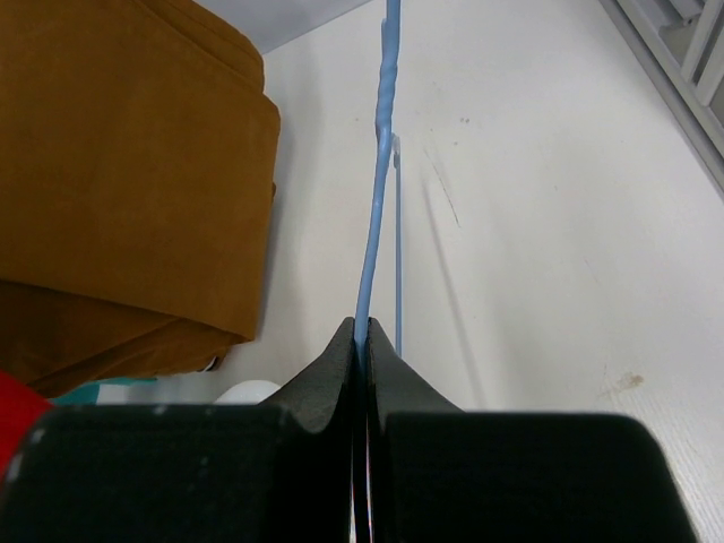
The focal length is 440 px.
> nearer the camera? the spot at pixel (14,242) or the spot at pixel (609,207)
the spot at pixel (14,242)
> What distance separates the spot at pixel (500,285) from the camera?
0.368 metres
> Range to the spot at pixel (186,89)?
0.334 metres
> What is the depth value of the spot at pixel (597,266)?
0.345 metres
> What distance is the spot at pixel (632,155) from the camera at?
0.363 metres
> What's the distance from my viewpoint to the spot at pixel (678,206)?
0.338 metres
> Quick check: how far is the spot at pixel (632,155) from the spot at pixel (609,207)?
0.051 metres
